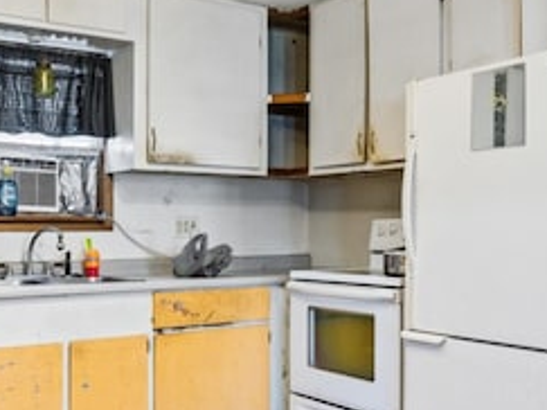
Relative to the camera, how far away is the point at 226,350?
361 centimetres

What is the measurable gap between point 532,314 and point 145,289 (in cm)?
167

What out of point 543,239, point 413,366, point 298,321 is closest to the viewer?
point 543,239

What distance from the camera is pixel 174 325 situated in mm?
3443

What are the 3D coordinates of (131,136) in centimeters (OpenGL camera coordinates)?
(-72, 34, -368)

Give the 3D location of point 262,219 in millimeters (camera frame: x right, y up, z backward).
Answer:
(-77, -93, -4463)

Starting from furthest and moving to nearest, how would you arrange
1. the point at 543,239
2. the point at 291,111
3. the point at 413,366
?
the point at 291,111 > the point at 413,366 > the point at 543,239

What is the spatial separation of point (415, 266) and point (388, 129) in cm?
86

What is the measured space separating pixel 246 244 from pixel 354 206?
678mm

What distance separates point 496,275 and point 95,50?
7.68 ft

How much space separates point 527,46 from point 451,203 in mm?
678

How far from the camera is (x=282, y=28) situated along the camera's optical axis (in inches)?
177

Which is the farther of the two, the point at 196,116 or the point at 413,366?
the point at 196,116

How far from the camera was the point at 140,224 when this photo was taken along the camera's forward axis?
397 centimetres

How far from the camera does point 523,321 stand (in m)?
2.58

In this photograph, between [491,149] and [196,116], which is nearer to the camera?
[491,149]

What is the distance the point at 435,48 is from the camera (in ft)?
11.1

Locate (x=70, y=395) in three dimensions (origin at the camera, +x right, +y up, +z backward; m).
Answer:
(-0.89, -0.83, -3.12)

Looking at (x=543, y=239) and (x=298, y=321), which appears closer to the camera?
(x=543, y=239)

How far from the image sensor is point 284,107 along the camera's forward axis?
4.24 m

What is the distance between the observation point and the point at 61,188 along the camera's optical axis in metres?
3.79

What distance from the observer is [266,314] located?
377 cm

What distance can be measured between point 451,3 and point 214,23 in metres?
1.27
